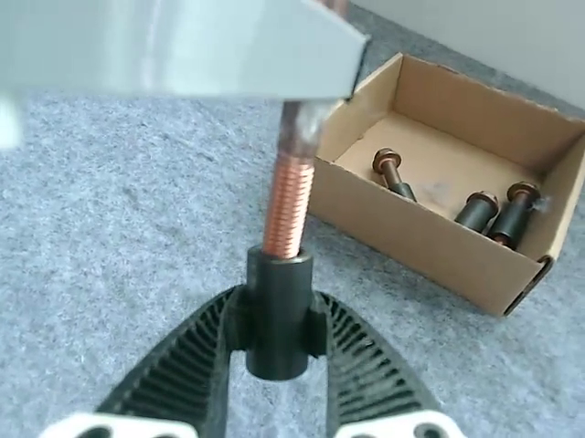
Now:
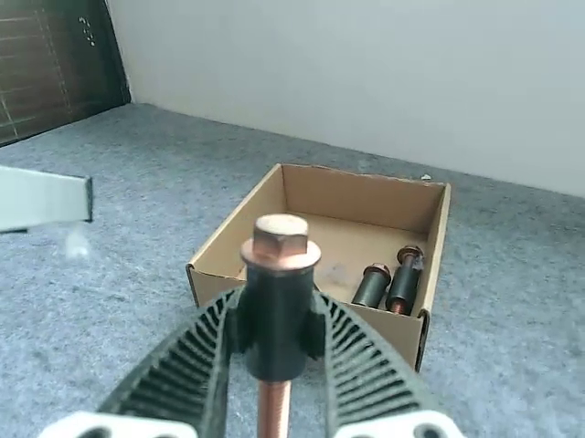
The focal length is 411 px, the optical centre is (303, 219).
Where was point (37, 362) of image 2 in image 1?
[127, 199]
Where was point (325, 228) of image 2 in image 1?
[429, 141]
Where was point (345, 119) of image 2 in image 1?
[479, 19]
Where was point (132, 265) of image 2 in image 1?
[223, 128]
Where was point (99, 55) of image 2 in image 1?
out of view
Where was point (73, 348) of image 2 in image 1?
[161, 194]
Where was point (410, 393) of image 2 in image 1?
on the gripper
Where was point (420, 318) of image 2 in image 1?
[540, 264]
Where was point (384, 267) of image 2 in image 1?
[494, 198]
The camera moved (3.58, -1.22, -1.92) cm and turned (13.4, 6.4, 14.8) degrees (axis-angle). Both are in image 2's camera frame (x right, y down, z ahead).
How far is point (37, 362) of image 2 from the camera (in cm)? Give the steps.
Same point in image 1: (127, 199)
Lens distortion: small
With the camera's turn undone = (127, 199) rotated by (-13.4, -6.4, -14.8) degrees = (77, 353)
Disparity in x = 77 - 37 = 40 px
Pixels from centre = 77 - 303 = -226 px
Depth = (focal length · move right - pixels from centre · move ahead) / disparity = (411 · 3.58 - (-226) · (-1.92)) / 40 = (1471.38 - 433.92) / 40 = 1037.46 / 40 = 25.9 cm
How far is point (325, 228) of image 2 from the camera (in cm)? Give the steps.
Same point in image 1: (429, 141)
Lens distortion: small
With the camera's turn undone = (429, 141) rotated by (-13.4, -6.4, -14.8) degrees = (368, 216)
Disparity in x = 368 - 325 = 43 px
Pixels from centre = 368 - 303 = 65 px
Depth = (focal length · move right - pixels from centre · move ahead) / disparity = (411 · 3.58 - 65 · (-1.92)) / 43 = (1471.38 - (-124.8)) / 43 = 1596.18 / 43 = 37.1 cm
